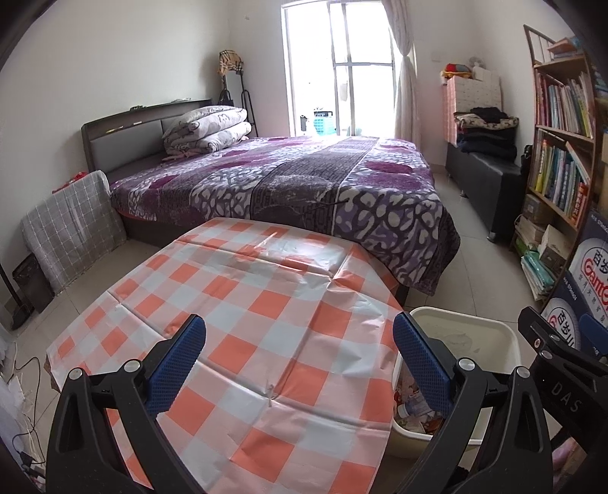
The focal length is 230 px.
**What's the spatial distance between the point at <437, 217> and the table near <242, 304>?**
50.2 cm

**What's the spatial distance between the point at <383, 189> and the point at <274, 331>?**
45.4 cm

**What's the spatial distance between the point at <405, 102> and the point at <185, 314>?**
248.9 cm

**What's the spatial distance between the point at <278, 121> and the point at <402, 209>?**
253.2 cm

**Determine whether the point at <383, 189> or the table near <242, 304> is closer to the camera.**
the table near <242, 304>

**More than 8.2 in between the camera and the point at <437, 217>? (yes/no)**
yes

